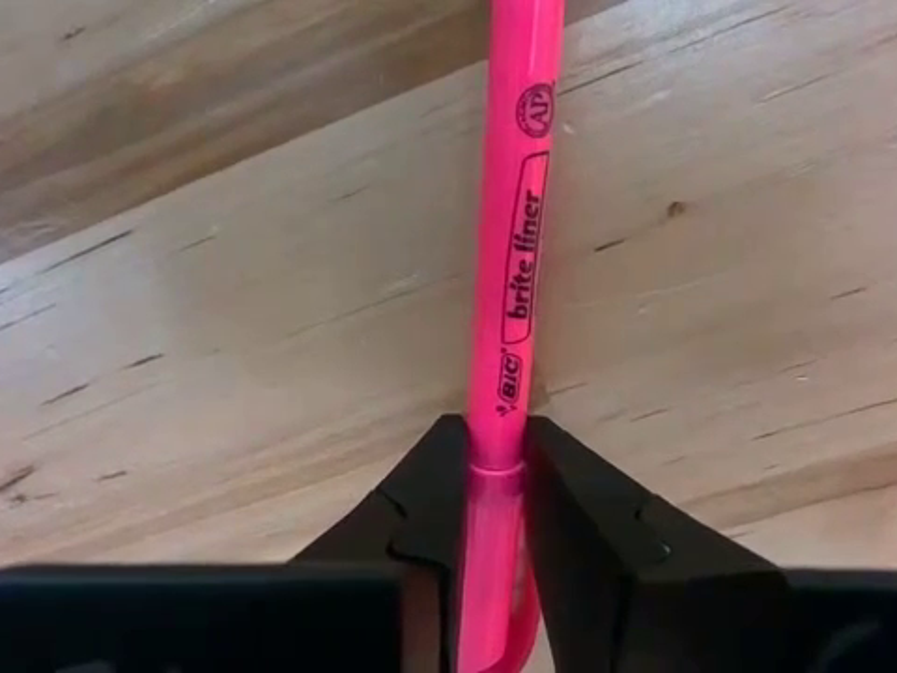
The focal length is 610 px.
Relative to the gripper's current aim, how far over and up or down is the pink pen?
left: 0.1 cm / down: 3.7 cm
